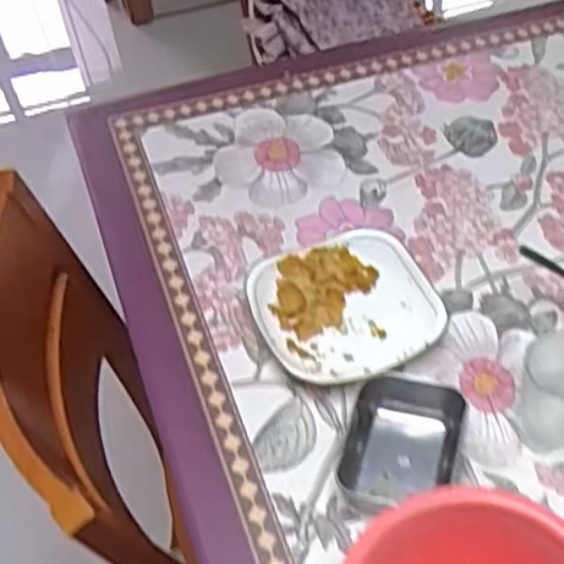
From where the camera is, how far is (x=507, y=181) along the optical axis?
0.97m

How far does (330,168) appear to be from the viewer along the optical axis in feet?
3.25

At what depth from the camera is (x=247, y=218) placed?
945 mm

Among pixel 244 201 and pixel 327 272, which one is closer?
pixel 327 272

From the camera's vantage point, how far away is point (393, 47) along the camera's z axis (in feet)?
3.73

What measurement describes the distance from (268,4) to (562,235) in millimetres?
782

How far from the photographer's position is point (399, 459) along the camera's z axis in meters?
0.75

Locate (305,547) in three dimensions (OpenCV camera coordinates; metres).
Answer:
(0.020, 0.232, 0.700)

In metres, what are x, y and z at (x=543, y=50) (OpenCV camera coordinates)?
(0.355, -0.309, 1.128)

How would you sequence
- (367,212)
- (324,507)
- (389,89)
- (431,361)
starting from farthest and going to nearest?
(389,89)
(367,212)
(431,361)
(324,507)

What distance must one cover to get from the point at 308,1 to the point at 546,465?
3.384 feet

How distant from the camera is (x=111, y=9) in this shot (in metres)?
2.50

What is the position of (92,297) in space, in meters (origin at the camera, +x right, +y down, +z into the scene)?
(-0.213, 0.021, 0.971)

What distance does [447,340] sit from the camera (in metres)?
0.81

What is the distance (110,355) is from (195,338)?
0.19 metres

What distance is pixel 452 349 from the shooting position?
0.81 m

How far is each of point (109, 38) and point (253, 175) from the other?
182.4 centimetres

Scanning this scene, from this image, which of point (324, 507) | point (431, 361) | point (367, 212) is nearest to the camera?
point (324, 507)

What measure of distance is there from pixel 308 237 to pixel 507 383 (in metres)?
0.28

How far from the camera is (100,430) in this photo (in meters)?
1.04

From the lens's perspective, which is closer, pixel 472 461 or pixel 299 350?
pixel 472 461

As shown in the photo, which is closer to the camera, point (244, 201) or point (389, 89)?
point (244, 201)

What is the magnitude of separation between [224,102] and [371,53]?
0.702 ft
